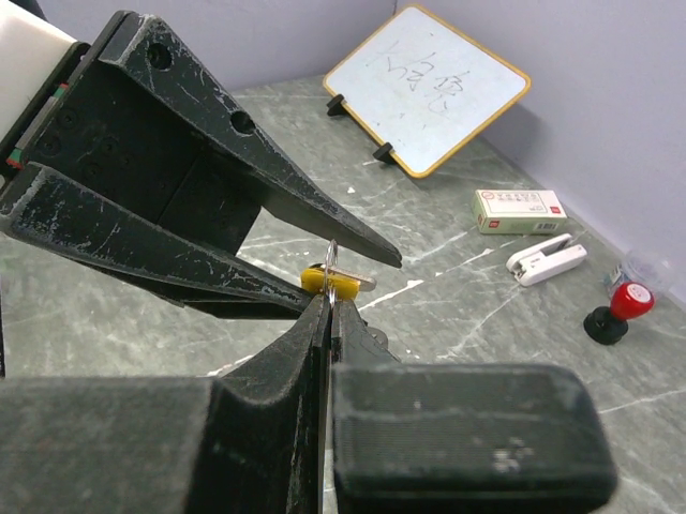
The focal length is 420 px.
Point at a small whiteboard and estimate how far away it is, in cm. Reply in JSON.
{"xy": [420, 85], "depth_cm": 65.5}
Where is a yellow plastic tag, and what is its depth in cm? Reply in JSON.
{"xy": [346, 288], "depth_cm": 15.0}
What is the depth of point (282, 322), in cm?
45.6
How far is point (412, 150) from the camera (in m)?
0.62
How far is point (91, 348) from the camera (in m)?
0.42
